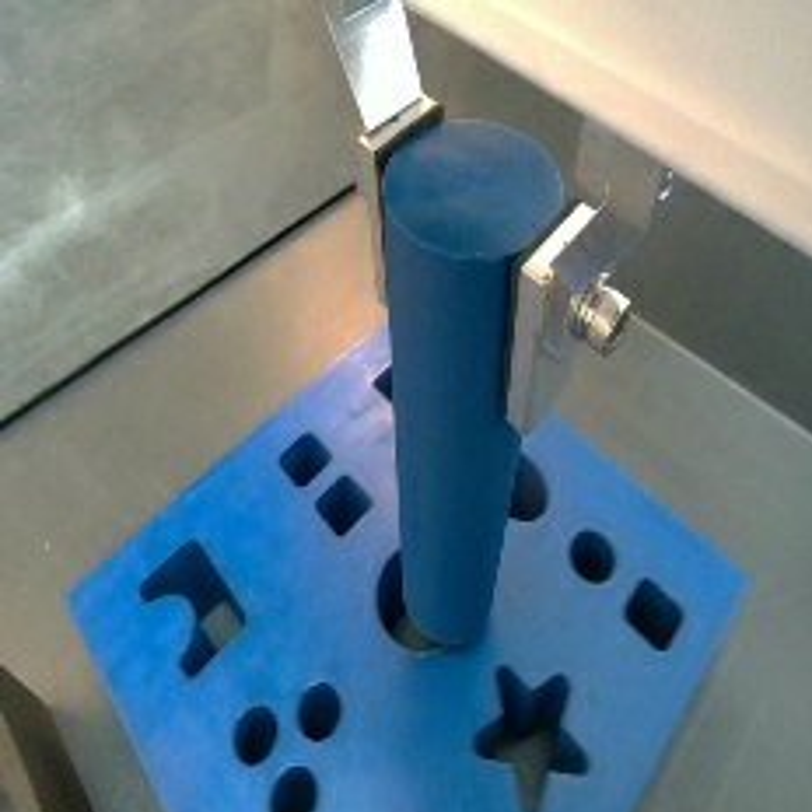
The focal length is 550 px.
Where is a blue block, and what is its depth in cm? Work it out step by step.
Pixel: (243, 645)
Endpoints: (144, 532), (641, 790)
Span in the image = √((641 − 144)² + (790 − 532)²) = 560 px
True span ≈ 24.2 cm
Distance from the camera = focal length × true span / span in the image = 550 × 24.2 / 560 = 23.8 cm
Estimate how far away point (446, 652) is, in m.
0.24
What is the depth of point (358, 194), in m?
0.50
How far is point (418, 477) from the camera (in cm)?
14.9
